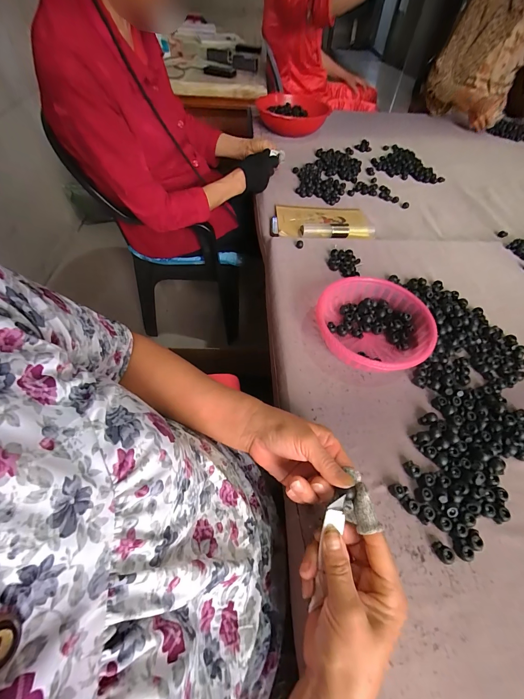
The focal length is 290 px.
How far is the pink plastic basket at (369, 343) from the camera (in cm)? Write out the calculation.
Edges: (316, 323), (436, 323)
Actual size ≈ 18.0 cm
Size in pixels = 436 - 316 = 120 px
Distance = focal length * actual size / size in pixels = 290 * 18.0 / 120 = 43.5 cm
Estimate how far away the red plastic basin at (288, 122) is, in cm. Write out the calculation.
Edges: (255, 104), (330, 113)
Actual size ≈ 24.4 cm
Size in pixels = sqrt((330 - 255)^2 + (113 - 104)^2) = 76 px
Distance = focal length * actual size / size in pixels = 290 * 24.4 / 76 = 93.1 cm
